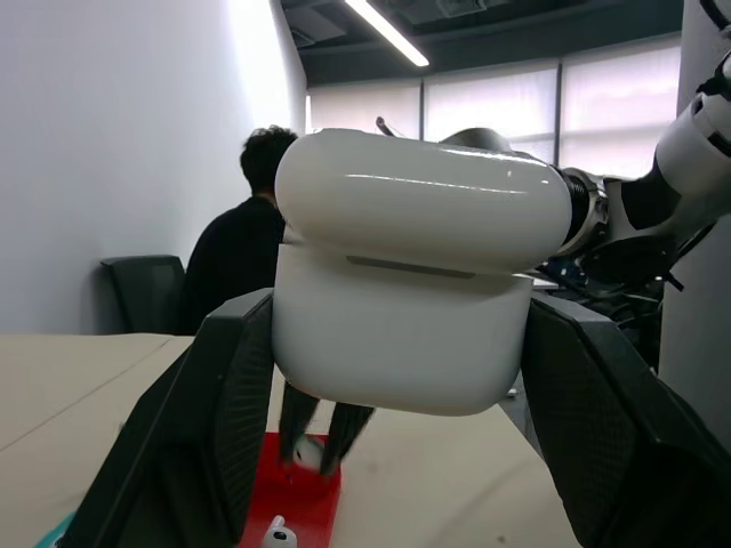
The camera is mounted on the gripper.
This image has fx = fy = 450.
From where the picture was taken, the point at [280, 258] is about 90 mm away.
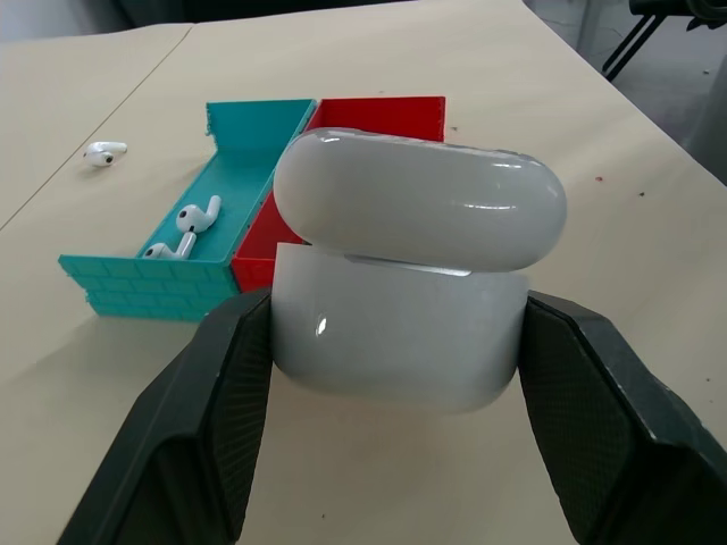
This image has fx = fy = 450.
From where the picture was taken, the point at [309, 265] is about 86 mm away.
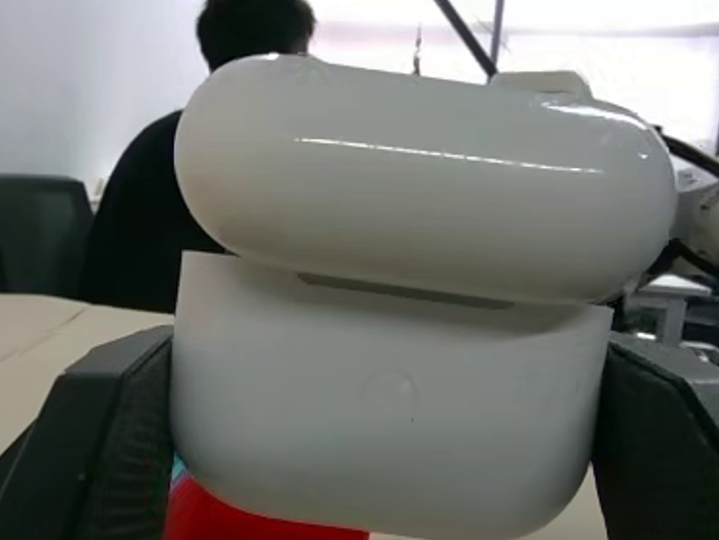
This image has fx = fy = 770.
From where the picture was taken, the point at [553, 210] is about 77 mm away.
